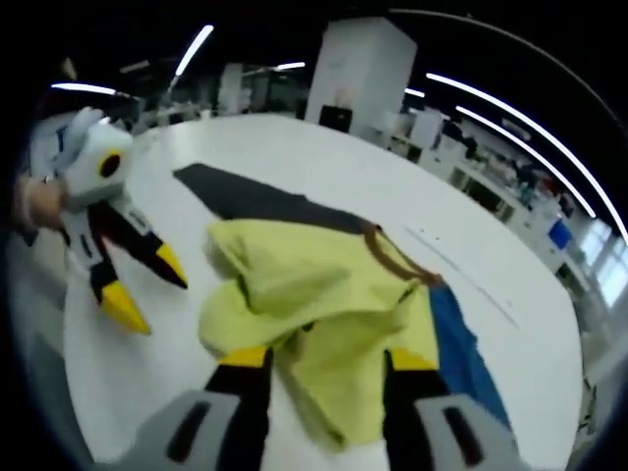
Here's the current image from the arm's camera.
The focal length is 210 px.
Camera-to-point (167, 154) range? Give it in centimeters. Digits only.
47.3
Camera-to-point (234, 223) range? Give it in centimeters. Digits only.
25.4
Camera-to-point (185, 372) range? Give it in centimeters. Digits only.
12.4
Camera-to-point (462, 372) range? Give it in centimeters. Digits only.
16.0
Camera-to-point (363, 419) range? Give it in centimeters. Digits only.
12.0
